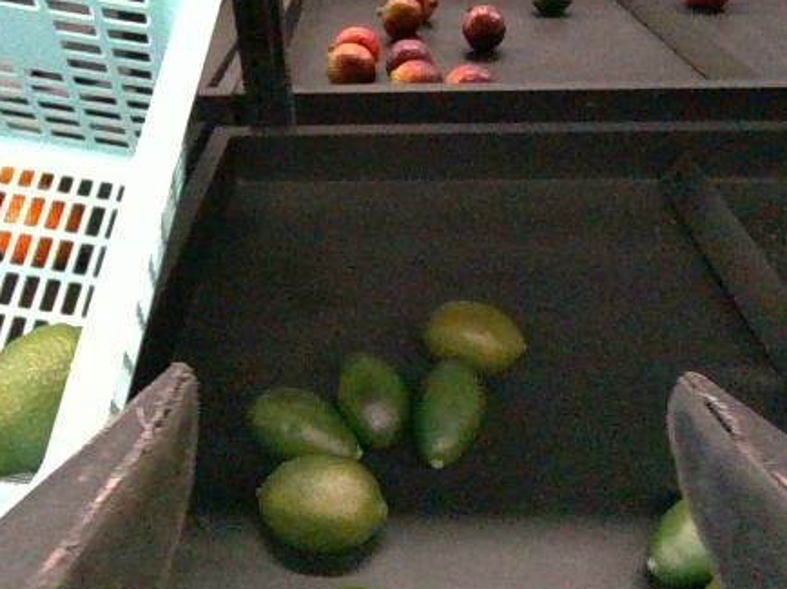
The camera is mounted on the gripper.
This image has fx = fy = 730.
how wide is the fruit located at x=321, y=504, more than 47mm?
Yes
